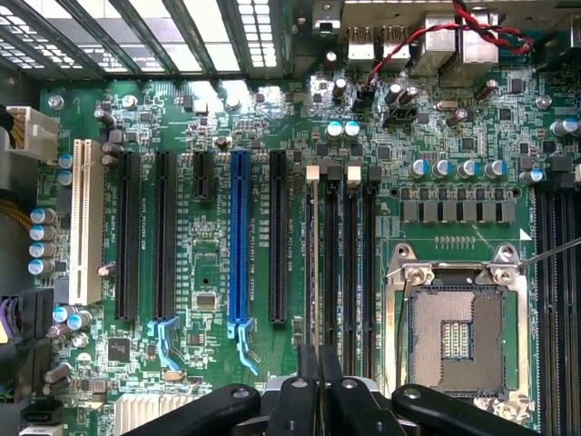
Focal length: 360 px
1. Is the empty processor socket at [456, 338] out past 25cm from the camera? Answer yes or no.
no
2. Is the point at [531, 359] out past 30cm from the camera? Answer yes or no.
no
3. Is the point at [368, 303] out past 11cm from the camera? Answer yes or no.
yes
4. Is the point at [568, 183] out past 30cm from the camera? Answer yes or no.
no
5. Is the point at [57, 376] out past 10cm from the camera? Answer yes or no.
yes
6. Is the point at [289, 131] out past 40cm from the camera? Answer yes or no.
no
